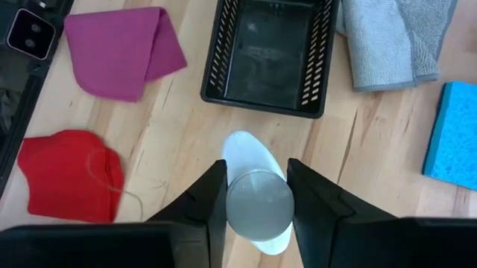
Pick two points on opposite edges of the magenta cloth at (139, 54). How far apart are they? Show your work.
Real size ≈ 12.7 cm
Opposite edges: (72, 61), (181, 50)
Size in the image = sqrt((181 - 72)^2 + (61 - 50)^2) = 110 px
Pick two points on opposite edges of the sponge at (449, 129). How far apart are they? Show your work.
Real size ≈ 10.4 cm
Opposite edges: (449, 83), (449, 182)
Size in the image = 182 - 83 = 99 px
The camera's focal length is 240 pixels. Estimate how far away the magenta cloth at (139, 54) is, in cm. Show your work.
Depth = focal length * real size / size in the image = 240 * 12.7 / 110 = 27.7 cm
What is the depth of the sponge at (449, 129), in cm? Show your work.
Depth = focal length * real size / size in the image = 240 * 10.4 / 99 = 25.2 cm
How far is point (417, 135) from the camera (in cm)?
26.3
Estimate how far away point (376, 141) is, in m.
0.27
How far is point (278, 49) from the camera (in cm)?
27.8
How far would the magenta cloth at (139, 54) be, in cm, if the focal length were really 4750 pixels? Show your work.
Depth = focal length * real size / size in the image = 4750 * 12.7 / 110 = 548.4 cm
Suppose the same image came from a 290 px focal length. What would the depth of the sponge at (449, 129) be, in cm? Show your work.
Depth = focal length * real size / size in the image = 290 * 10.4 / 99 = 30.5 cm
